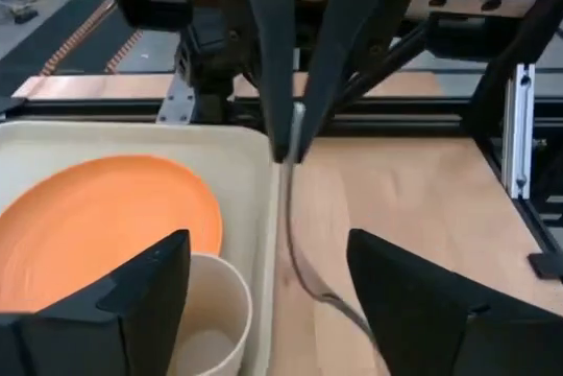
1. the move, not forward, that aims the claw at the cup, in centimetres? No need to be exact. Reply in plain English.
About 3 centimeters to the left and 14 centimeters down.
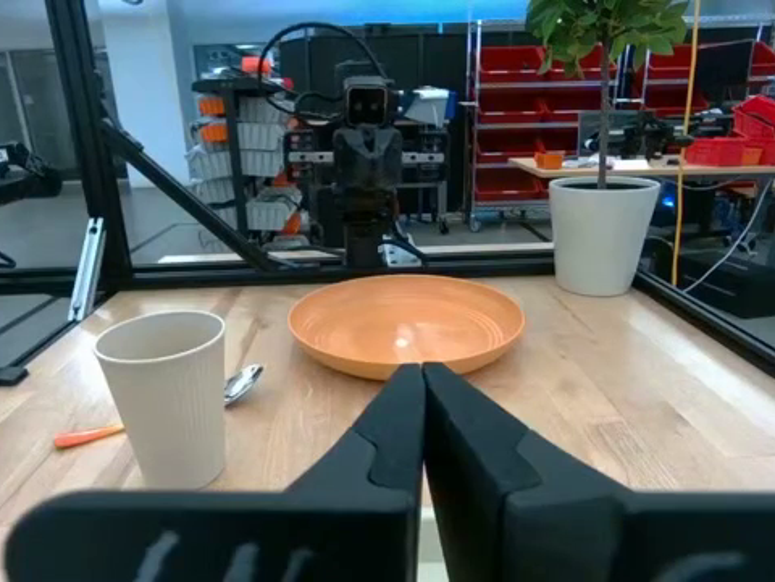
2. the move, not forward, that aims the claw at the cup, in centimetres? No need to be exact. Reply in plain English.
About 13 centimeters to the left and 10 centimeters down.
